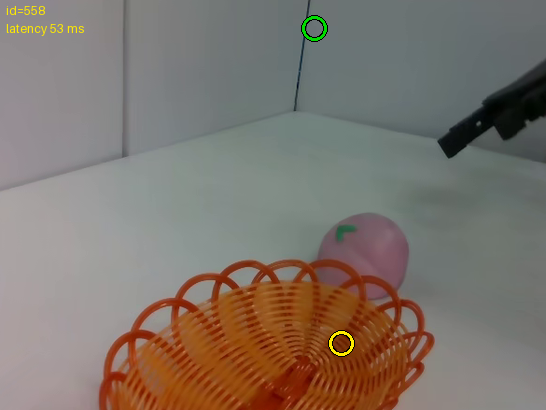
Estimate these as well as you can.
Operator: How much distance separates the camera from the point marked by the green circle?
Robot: 819 millimetres.
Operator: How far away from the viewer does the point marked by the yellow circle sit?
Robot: 282 millimetres.
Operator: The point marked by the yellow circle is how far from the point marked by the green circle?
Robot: 626 millimetres.
